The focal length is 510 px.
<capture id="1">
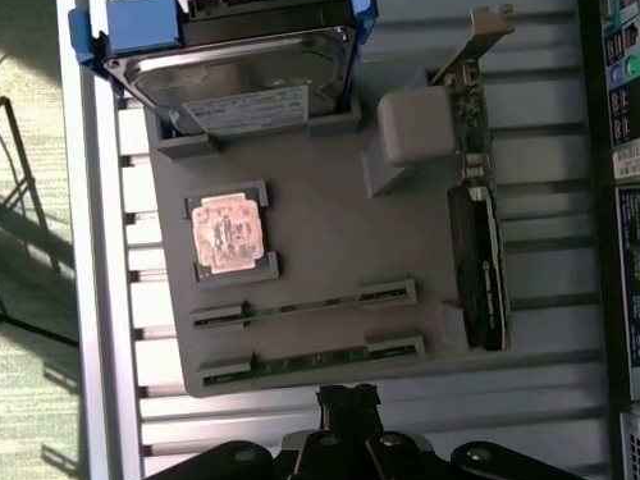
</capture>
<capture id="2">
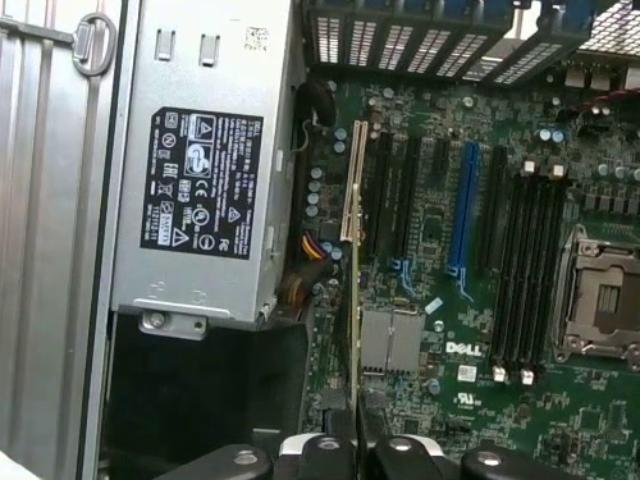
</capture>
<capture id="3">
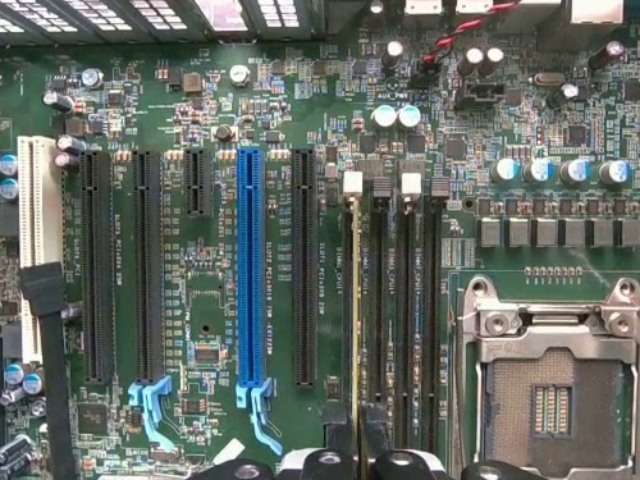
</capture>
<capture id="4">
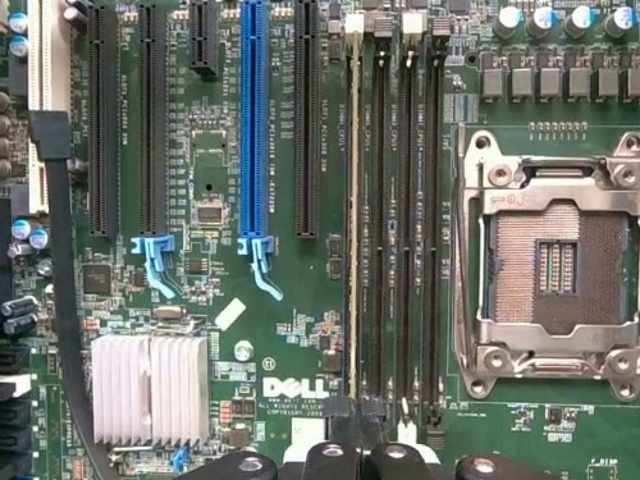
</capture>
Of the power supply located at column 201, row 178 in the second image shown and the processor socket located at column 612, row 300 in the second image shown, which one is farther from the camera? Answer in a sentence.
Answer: Out of the processor socket located at column 612, row 300 in the second image shown and the power supply located at column 201, row 178 in the second image shown, the one further from the camera is the processor socket.
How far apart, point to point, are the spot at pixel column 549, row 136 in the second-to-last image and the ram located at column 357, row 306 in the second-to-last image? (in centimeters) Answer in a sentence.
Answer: The ram located at column 357, row 306 in the second-to-last image lies at a distance from the spot at pixel column 549, row 136 in the second-to-last image of about 9.8 cm.
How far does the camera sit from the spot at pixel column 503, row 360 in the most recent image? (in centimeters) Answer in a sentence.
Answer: The distance between the lens and the spot at pixel column 503, row 360 in the most recent image is 18.9 cm.
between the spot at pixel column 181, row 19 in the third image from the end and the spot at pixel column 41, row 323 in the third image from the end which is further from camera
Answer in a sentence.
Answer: Of the spot at pixel column 181, row 19 in the third image from the end and the spot at pixel column 41, row 323 in the third image from the end, the one with the larger depth is the spot at pixel column 41, row 323 in the third image from the end.
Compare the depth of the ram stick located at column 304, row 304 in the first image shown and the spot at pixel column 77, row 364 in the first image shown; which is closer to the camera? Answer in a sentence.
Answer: Comparing the ram stick located at column 304, row 304 in the first image shown with the spot at pixel column 77, row 364 in the first image shown, the nearer to the camera is the ram stick located at column 304, row 304 in the first image shown.
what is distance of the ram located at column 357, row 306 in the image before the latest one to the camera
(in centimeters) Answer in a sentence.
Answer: The distance between the lens and the ram located at column 357, row 306 in the image before the latest one is 19.2 cm.
